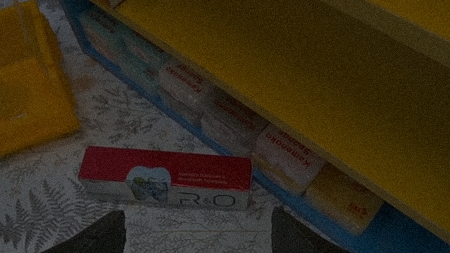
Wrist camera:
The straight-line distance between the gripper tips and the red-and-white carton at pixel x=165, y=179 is twenty-four centimetres.
